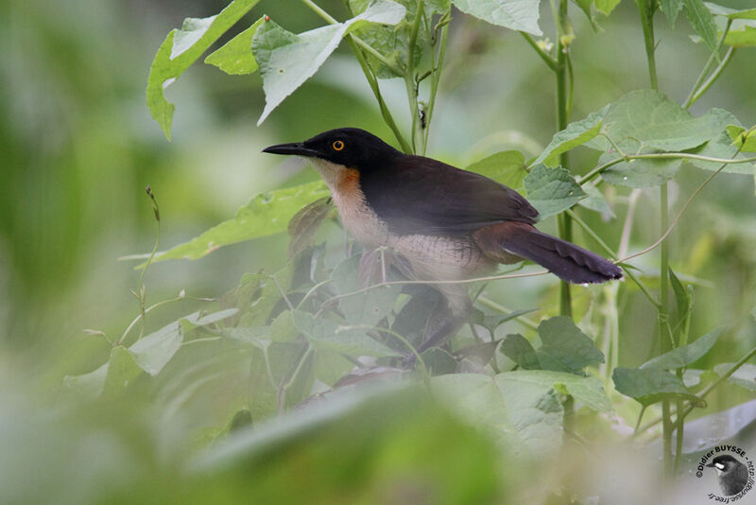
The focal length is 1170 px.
The z-distance from the camera to the bird at (x=436, y=218) is six hundred thirty-two millimetres.
Between the green leaf at (x=250, y=220) and the bird at (x=436, y=218), the physically larger object is the bird.
